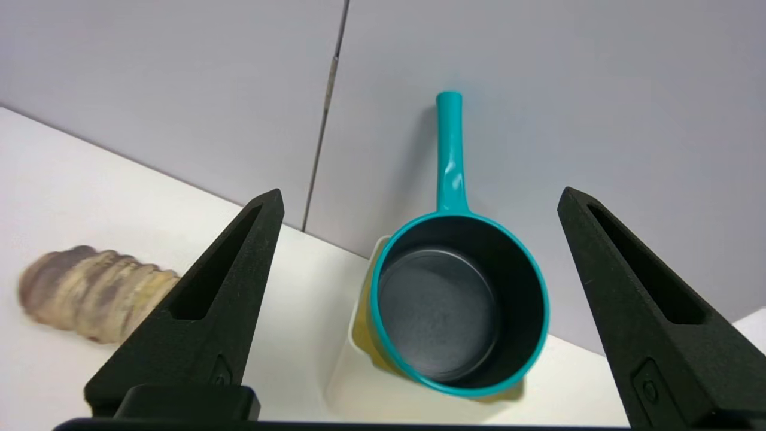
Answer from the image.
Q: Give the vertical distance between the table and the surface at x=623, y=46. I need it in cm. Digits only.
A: 29.0
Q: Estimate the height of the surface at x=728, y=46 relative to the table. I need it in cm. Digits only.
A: 30.9
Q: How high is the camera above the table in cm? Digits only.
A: 34.2
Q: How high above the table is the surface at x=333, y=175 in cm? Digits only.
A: 9.6
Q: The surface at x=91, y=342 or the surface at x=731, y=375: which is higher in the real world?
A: surface at x=731, y=375
